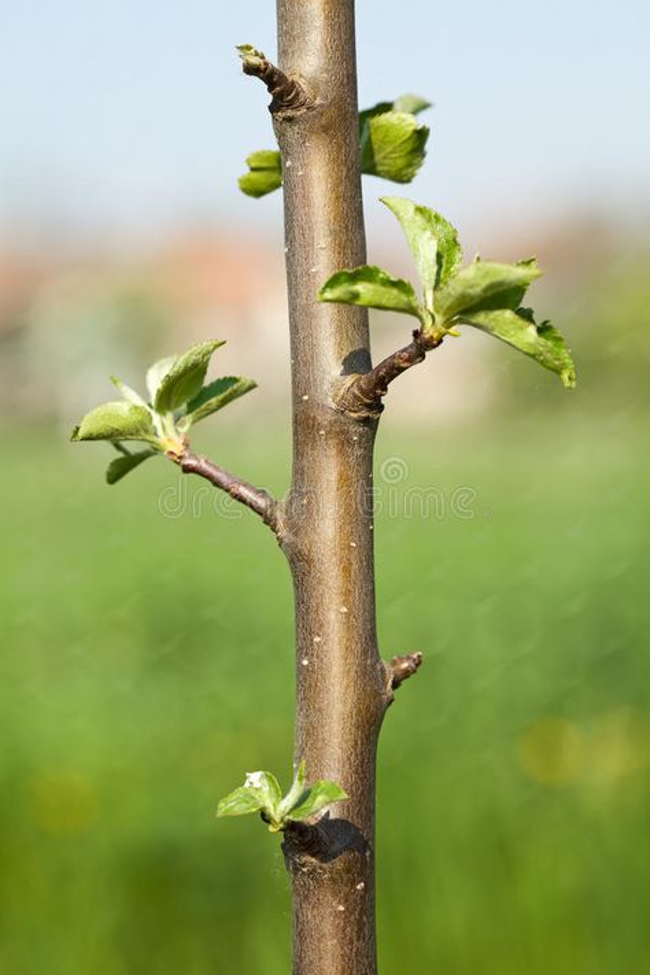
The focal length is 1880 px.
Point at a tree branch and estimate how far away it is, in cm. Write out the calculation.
Location: (231, 486)
Opposite edges: (169, 451), (279, 519)
Span in pixels = sqrt((279 - 169)^2 + (519 - 451)^2) = 129 px
Physical span: about 3.5 cm
Distance from the camera = focal length * physical span / span in pixels = 1880 * 3.5 / 129 = 51.0 cm
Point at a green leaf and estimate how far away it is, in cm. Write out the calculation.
Location: (528, 339)
Opposite edges: (464, 313), (575, 366)
Span in pixels = sqrt((575 - 464)^2 + (366 - 313)^2) = 123 px
Physical span: about 3.0 cm
Distance from the camera = focal length * physical span / span in pixels = 1880 * 3.0 / 123 = 45.9 cm
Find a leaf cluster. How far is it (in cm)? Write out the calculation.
Location: (161, 407)
Opposite edges: (71, 439), (240, 376)
Span in pixels = sqrt((240 - 71)^2 + (439 - 376)^2) = 180 px
Physical span: about 5.1 cm
Distance from the camera = focal length * physical span / span in pixels = 1880 * 5.1 / 180 = 53.3 cm
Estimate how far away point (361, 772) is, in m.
0.471
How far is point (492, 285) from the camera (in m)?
0.438
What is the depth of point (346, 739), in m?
0.471
